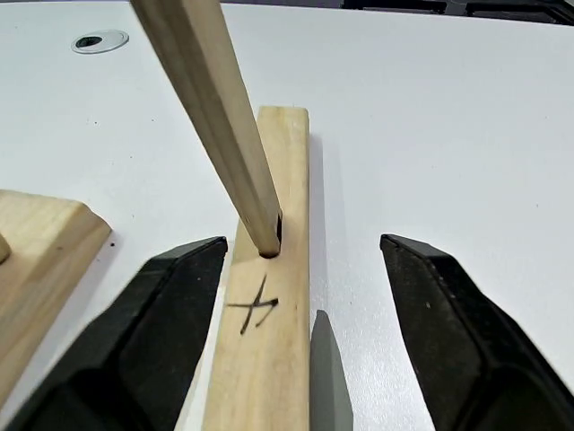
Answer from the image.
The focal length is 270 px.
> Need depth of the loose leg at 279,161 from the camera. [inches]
6.3 in
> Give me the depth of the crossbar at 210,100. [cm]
6.1 cm
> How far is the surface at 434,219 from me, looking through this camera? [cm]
17.0 cm
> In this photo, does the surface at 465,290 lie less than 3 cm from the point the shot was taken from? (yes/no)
no
